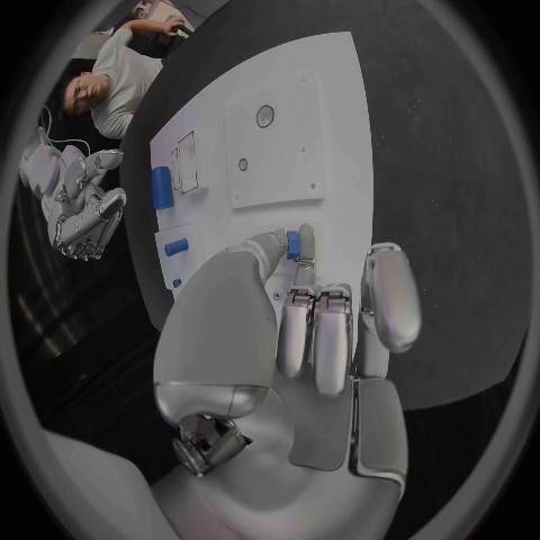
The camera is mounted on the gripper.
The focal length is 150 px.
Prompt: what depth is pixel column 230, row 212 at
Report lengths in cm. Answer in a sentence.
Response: The camera is separated from pixel column 230, row 212 by 18.9 centimetres.

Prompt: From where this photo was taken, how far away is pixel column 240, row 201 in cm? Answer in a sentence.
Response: The camera is separated from pixel column 240, row 201 by 17.2 centimetres.

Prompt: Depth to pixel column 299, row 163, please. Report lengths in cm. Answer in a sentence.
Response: In camera coordinates, pixel column 299, row 163 has a depth of 13.5 centimetres.

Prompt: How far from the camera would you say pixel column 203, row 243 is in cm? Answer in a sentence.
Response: The camera sees pixel column 203, row 243 at a depth of 22.3 centimetres.

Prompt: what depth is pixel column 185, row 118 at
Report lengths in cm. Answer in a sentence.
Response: The depth of pixel column 185, row 118 is 17.7 centimetres.

